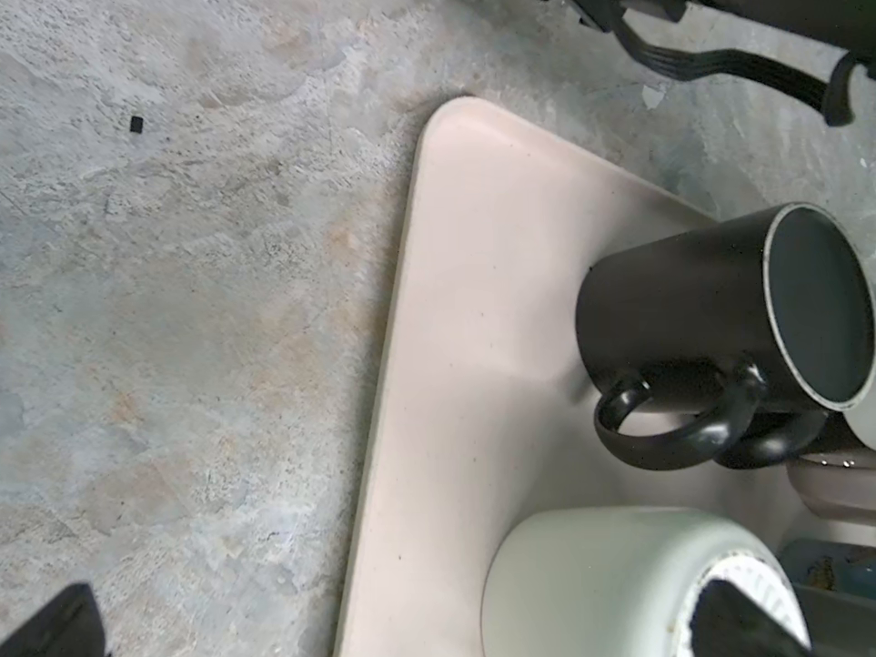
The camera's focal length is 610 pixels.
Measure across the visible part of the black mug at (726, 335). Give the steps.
Physical size ≈ 10.6 cm
Opposite edges: (697, 230), (762, 462)
Apparent size = √((762 - 697)² + (462 - 230)²) = 241 px
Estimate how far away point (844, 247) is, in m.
0.26
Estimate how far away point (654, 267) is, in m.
0.28
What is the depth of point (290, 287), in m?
0.24
